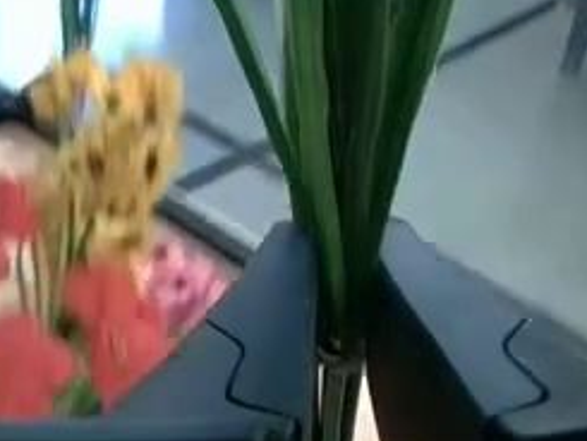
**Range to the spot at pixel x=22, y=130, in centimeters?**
83.4 cm

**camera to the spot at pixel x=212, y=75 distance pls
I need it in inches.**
116.4 in

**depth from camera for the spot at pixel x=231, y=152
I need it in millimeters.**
2535 mm

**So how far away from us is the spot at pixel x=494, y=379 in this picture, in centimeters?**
6.6 cm

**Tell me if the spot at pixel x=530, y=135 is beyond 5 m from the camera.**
no

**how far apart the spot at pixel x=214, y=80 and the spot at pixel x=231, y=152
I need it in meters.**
0.505 m

